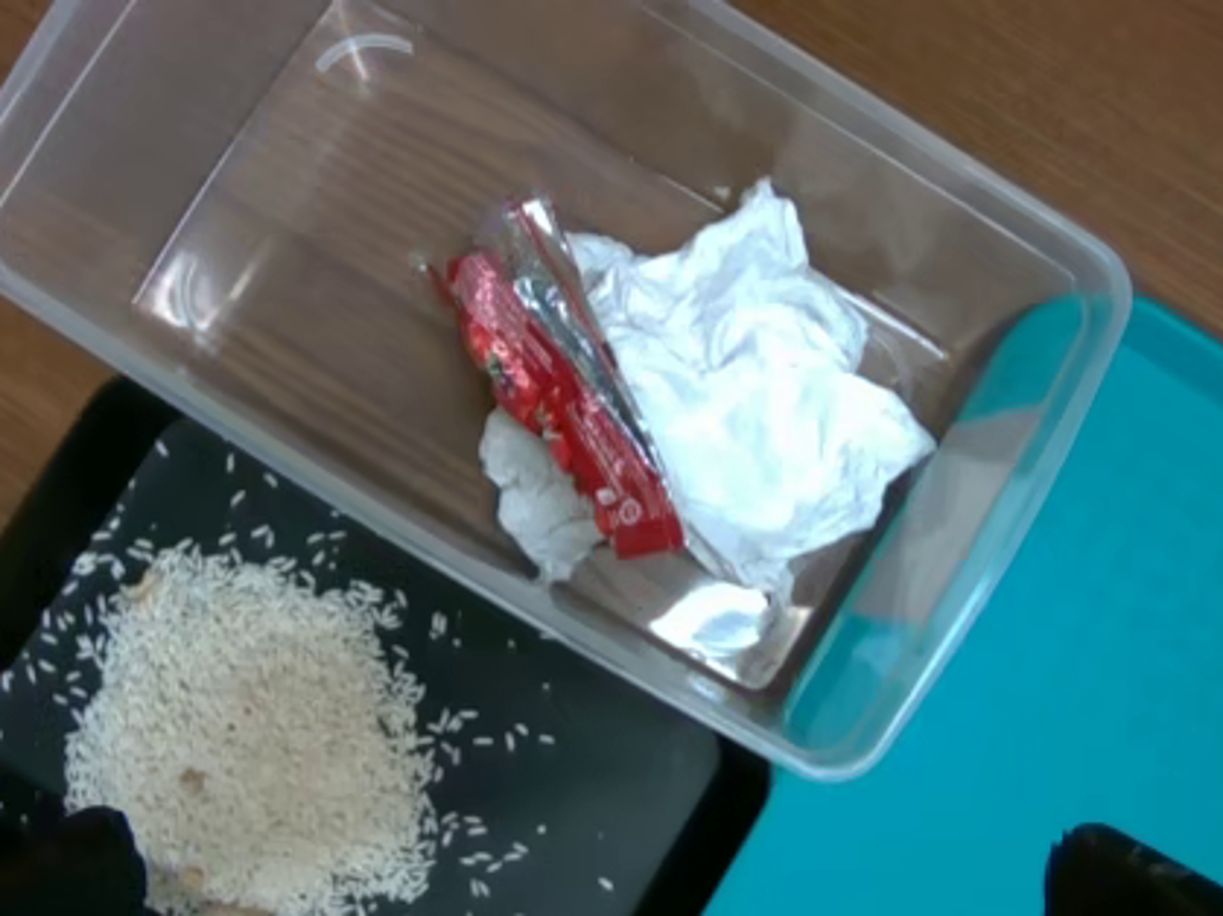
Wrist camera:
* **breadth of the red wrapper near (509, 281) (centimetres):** 4.0
